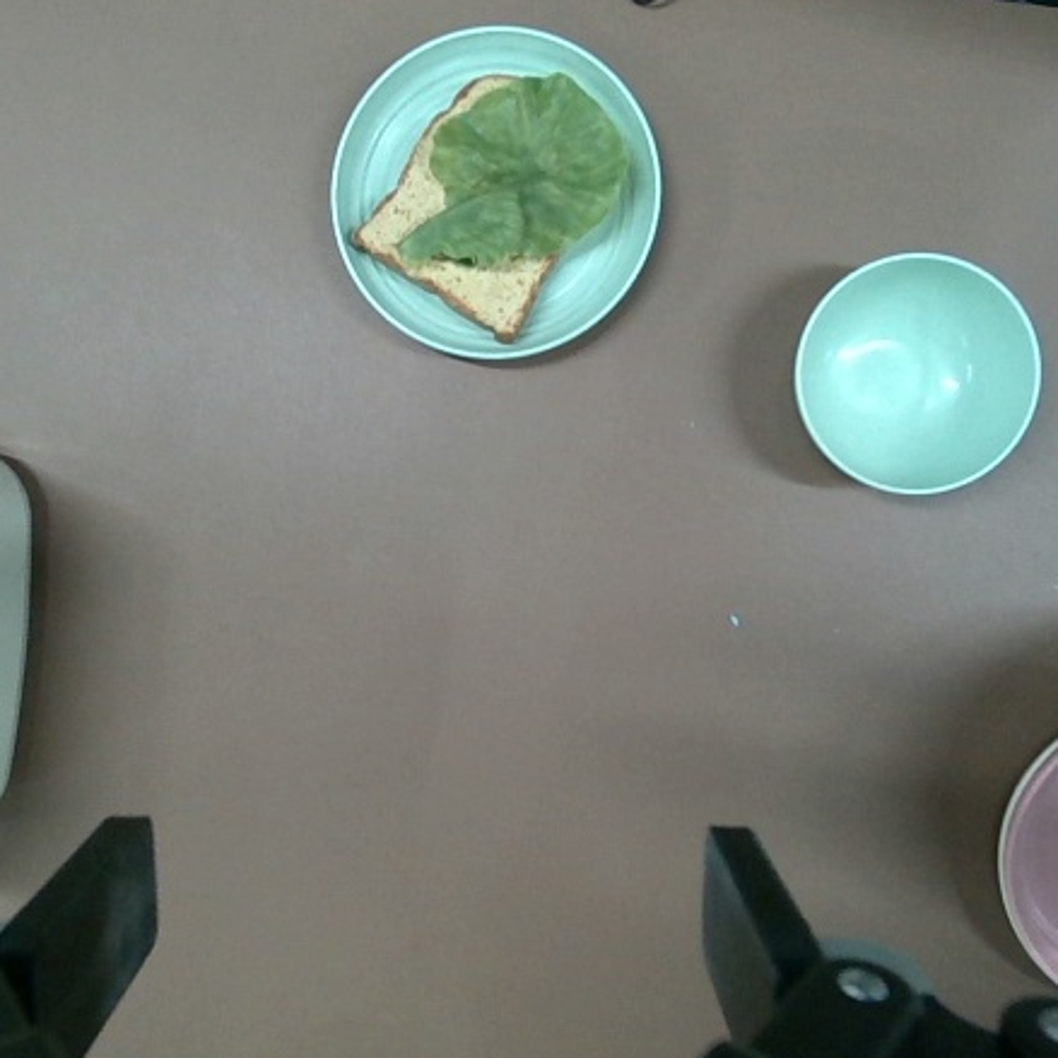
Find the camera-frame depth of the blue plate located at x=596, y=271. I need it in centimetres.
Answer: Approximately 57cm.
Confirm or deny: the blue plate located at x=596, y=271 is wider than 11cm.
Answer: Yes.
